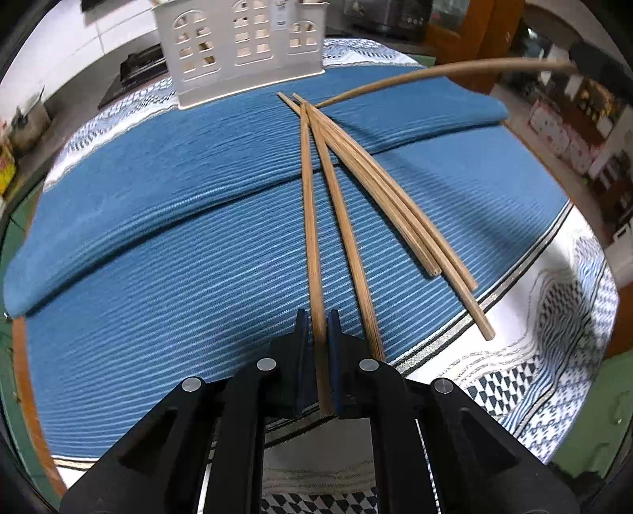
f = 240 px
How far off is the surface at (127, 238) from whoever took this picture? In centimeters, please. Format: JSON Answer: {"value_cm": 13.3}
Which object has the greater depth, the surface at (200, 71) or the surface at (386, 259)? Format: JSON Answer: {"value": "surface at (200, 71)"}
Quick check: how far is the surface at (372, 154) from the surface at (127, 238)? In centimeters, please. Format: JSON Answer: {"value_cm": 20.1}
distance camera the surface at (372, 154)
In centimeters, please. Format: JSON Answer: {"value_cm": 18.8}
Give the depth of the surface at (188, 324) relative to the camera. In centimeters, please. Format: JSON Answer: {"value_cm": 12.1}
